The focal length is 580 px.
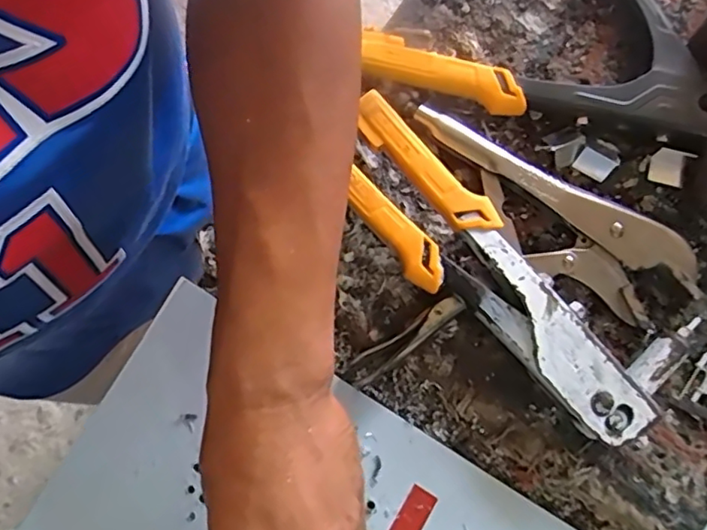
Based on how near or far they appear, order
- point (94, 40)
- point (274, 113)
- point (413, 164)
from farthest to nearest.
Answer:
point (413, 164) > point (274, 113) > point (94, 40)

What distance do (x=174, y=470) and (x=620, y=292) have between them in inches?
11.20

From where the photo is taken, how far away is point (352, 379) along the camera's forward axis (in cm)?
36.8

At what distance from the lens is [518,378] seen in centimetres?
35.5

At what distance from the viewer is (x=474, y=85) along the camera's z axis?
35.2cm

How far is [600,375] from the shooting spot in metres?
0.33

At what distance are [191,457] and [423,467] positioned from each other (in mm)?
136

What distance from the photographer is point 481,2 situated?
1.229 feet

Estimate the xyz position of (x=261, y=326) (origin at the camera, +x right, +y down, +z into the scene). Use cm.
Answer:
(-3.9, 2.5, 25.8)

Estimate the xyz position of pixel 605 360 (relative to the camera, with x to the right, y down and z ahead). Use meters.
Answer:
(0.140, 0.051, 0.327)

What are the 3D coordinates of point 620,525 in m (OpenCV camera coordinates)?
(0.156, 0.148, 0.355)

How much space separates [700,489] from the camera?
13.68 inches

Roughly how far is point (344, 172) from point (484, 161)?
126mm

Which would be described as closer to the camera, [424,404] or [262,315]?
[262,315]

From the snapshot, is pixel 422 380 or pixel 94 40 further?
pixel 422 380

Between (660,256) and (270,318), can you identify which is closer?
(270,318)

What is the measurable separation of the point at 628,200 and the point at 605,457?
15.6cm

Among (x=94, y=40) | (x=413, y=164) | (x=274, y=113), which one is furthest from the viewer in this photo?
(x=413, y=164)

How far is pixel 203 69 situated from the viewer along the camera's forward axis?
263mm

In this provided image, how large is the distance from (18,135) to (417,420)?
10.22 inches

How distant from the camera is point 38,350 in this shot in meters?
0.50

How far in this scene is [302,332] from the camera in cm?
26.9

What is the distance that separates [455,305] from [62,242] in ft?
0.71
